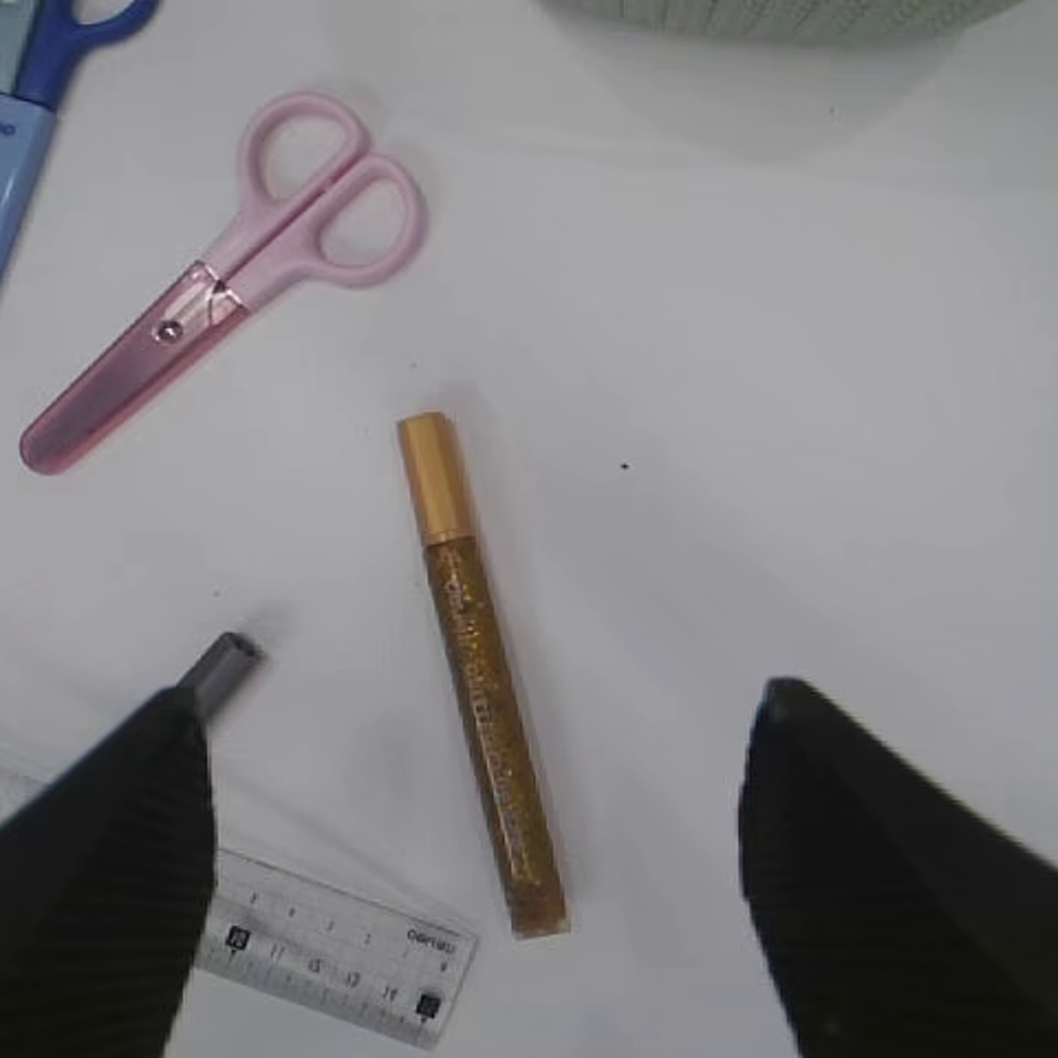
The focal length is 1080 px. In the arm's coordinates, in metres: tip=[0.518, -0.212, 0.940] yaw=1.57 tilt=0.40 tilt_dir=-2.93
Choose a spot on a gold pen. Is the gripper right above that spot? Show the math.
Gold pen: pixel (479, 662)
Going straight down, the gripper lands at: (513, 567)
Error right in the image ≈ -0.008 m
Error up in the image ≈ -0.021 m
Image right, in the arm's axes = (cos(yaw), sin(yaw)) = (cos(1.57), sin(1.57)) = (0.001, 1.000)
Image up, in the arm's axes = (-sin(yaw), cos(yaw)) = (-1.000, 0.001)
Move = error right × image right + error up × image up = -0.008 × (0.001, 1.000) + (-0.021) × (-1.000, 0.001) = (0.021, -0.008) m
Target = tip + move = (0.518, -0.212) + (0.021, -0.008) = (0.539, -0.220) m
Distance to move = √(0.021² + (-0.008)²) = 0.022 m
Lined up (within 0.02 m)? 0.022 ≥ 0.02, so no
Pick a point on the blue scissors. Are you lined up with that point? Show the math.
Blue scissors: pixel (42, 42)
Going straight down, the gripper lands at: (513, 567)
Error right in the image ≈ -0.120 m
Error up in the image ≈ 0.135 m
Image right, in the arm's axes = (cos(yaw), sin(yaw)) = (cos(1.57), sin(1.57)) = (0.001, 1.000)
Image up, in the arm's axes = (-sin(yaw), cos(yaw)) = (-1.000, 0.001)
Move = error right × image right + error up × image up = -0.120 × (0.001, 1.000) + 0.135 × (-1.000, 0.001) = (-0.135, -0.120) m
Target = tip + move = (0.518, -0.212) + (-0.135, -0.120) = (0.383, -0.332) m
Distance to move = √((-0.135)² + (-0.120)²) = 0.181 m
Lined up (within 0.02 m)? 0.181 ≥ 0.02, so no
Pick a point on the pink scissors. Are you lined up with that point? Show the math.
Pink scissors: pixel (267, 252)
Going straight down, the gripper lands at: (513, 567)
Error right in the image ≈ -0.062 m
Error up in the image ≈ 0.081 m
Image right, in the arm's axes = (cos(yaw), sin(yaw)) = (cos(1.57), sin(1.57)) = (0.001, 1.000)
Image up, in the arm's axes = (-sin(yaw), cos(yaw)) = (-1.000, 0.001)
Move = error right × image right + error up × image up = -0.062 × (0.001, 1.000) + 0.081 × (-1.000, 0.001) = (-0.081, -0.062) m
Target = tip + move = (0.518, -0.212) + (-0.081, -0.062) = (0.437, -0.274) m
Distance to move = √((-0.081)² + (-0.062)²) = 0.102 m
Lined up (within 0.02 m)? 0.102 ≥ 0.02, so no
